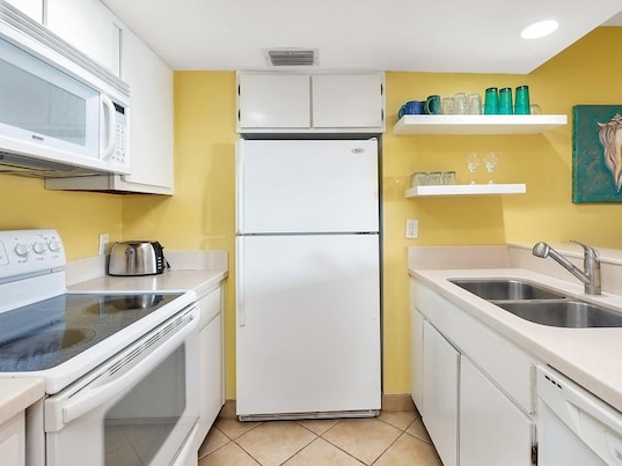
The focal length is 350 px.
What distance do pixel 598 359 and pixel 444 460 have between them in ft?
3.66

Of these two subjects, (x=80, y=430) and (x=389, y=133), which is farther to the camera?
(x=389, y=133)

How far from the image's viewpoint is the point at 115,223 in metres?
2.23

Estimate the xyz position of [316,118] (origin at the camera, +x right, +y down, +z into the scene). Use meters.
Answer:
(0.04, -0.70, 2.16)

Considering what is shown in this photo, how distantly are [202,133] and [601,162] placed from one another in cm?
253

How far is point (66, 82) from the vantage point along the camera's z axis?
1189 mm

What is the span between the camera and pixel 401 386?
2.23m

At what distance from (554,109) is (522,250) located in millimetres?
947

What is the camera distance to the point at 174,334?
4.30 ft

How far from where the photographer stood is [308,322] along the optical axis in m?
2.03

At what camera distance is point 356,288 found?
2.03 meters

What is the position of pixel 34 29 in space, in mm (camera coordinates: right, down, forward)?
(-783, -579, 1058)

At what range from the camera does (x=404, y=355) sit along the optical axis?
2228 mm

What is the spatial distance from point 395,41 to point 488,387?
5.49ft

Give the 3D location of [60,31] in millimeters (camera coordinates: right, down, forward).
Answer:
(-860, -695, 1280)

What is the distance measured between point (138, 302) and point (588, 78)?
286 cm

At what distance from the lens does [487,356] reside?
1.17m

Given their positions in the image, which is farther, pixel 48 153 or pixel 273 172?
pixel 273 172

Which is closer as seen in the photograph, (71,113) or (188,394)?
(71,113)

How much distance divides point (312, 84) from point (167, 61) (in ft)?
2.81

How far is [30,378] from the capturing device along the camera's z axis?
754 mm

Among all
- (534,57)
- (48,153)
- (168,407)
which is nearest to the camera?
(48,153)

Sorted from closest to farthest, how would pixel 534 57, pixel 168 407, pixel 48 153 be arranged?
pixel 48 153, pixel 168 407, pixel 534 57
